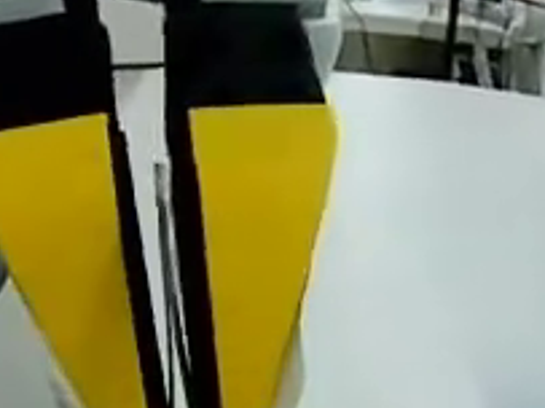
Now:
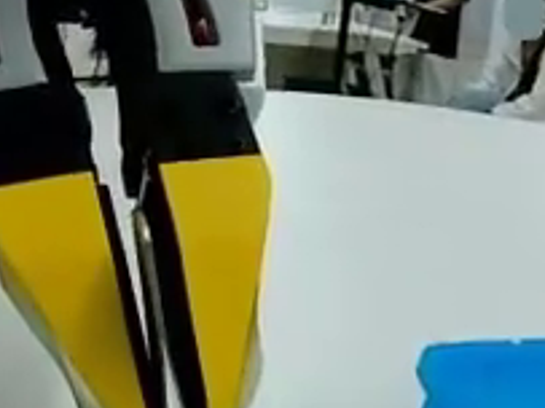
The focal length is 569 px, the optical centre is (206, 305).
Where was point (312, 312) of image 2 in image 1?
[475, 289]
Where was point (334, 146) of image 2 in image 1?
[466, 133]
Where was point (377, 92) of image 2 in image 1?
[484, 83]
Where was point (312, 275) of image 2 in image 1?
[469, 254]
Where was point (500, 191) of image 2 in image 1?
out of view
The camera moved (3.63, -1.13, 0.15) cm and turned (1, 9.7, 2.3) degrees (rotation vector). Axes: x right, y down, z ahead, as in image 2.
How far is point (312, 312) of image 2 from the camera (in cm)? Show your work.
Match in image 1: (475, 289)
Lens distortion: too large to triangulate
Depth by eye ≈ 28.7 cm
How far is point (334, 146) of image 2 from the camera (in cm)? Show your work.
Match in image 1: (466, 133)
Lens distortion: too large to triangulate
Depth by eye ≈ 55.0 cm
